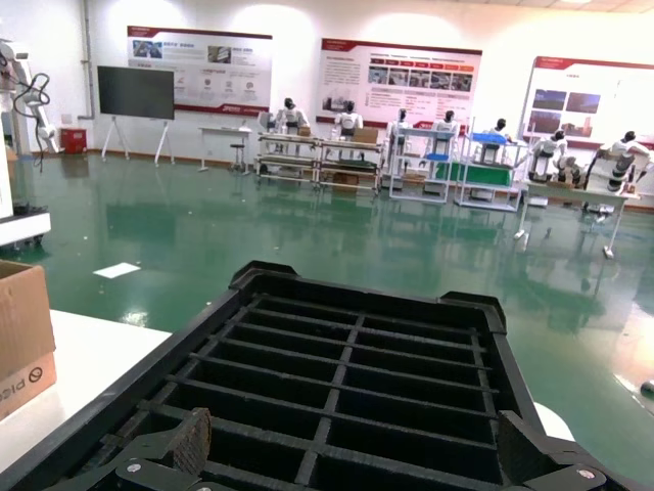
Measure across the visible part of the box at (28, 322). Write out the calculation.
Actual size ≈ 17.0 cm
Opposite edges: (28, 265), (28, 401)
Apparent size = 401 − 265 = 136 px
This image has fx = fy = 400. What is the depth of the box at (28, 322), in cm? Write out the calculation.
Depth = focal length × actual size ÷ apparent size = 400 × 17.0 ÷ 136 = 50.0 cm
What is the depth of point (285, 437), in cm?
30.5
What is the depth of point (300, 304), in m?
0.527
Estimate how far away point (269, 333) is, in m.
0.458
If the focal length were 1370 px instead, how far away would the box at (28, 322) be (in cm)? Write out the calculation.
Depth = focal length × actual size ÷ apparent size = 1370 × 17.0 ÷ 136 = 171.2 cm
